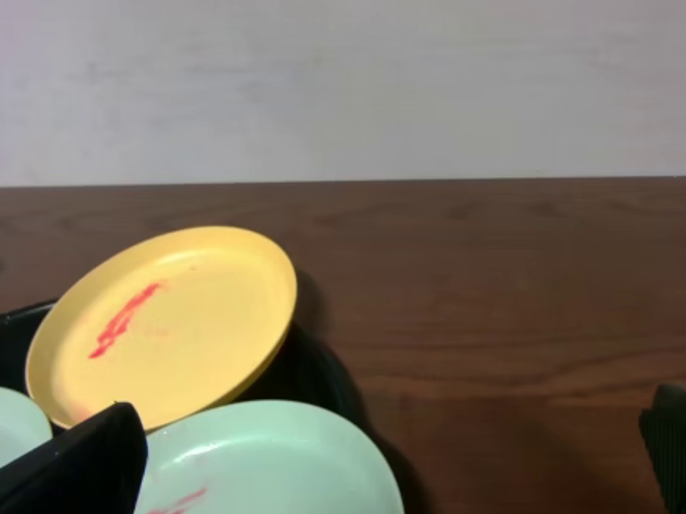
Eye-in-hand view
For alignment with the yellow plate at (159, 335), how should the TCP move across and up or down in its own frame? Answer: left by 15.5 cm, down by 12.9 cm
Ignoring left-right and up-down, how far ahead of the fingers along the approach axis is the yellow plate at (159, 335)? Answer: 22.3 cm
